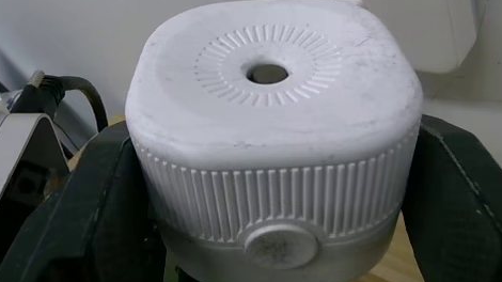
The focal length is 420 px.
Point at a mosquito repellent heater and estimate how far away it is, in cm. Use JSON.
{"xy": [271, 135], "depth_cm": 6.7}
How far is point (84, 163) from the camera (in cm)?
7.6
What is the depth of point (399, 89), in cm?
7.3
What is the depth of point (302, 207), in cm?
7.1
